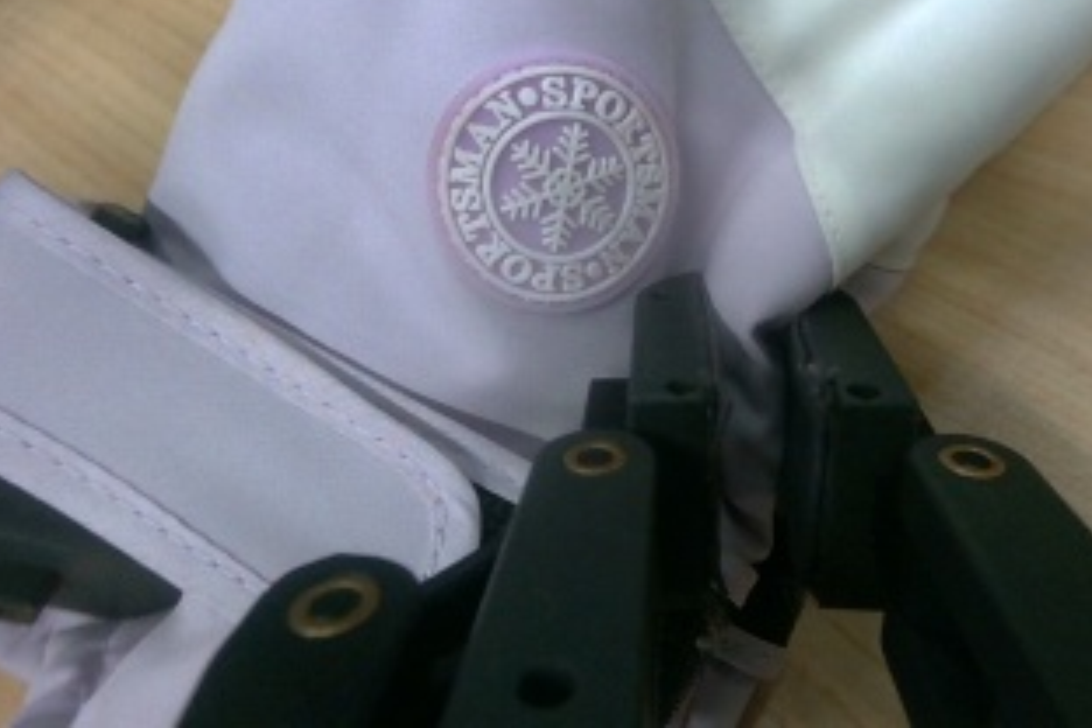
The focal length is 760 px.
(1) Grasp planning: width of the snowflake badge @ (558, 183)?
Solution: Close to 2.8 cm.
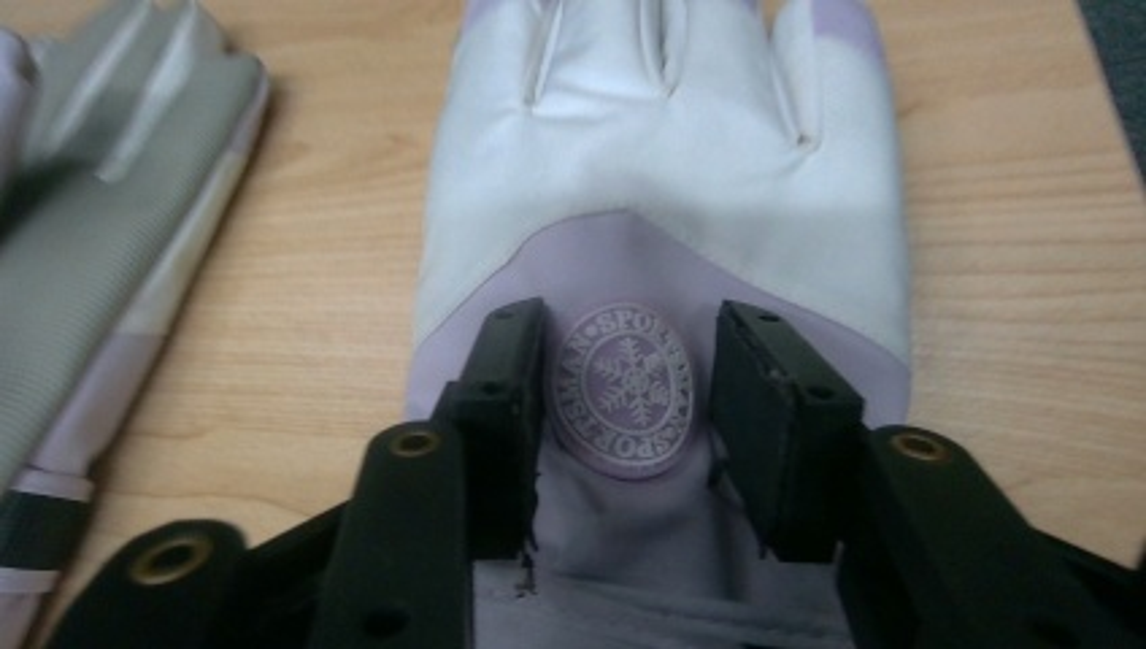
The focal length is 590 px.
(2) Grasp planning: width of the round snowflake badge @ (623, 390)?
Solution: Close to 2.3 cm.
